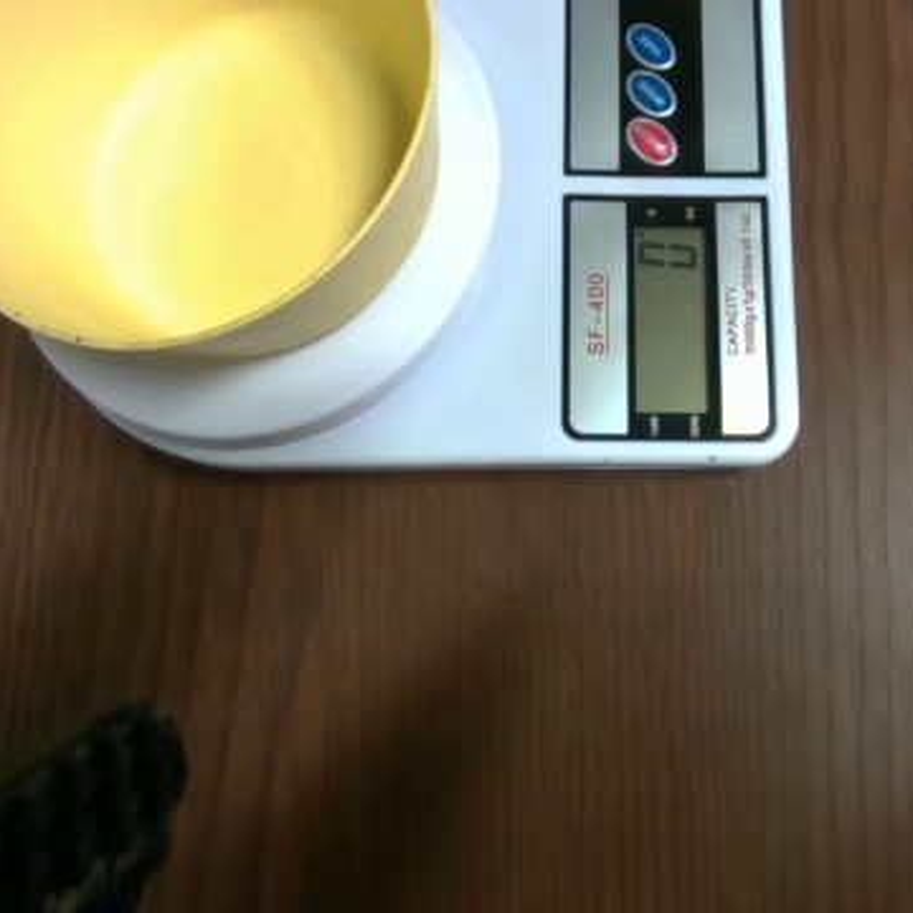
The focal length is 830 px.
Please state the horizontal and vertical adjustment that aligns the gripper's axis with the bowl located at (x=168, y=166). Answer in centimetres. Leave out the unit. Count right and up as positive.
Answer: (-10.6, 4.6)
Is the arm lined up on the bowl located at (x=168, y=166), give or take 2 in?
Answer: no
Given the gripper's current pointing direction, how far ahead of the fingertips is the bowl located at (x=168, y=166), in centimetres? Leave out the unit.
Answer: 15.8
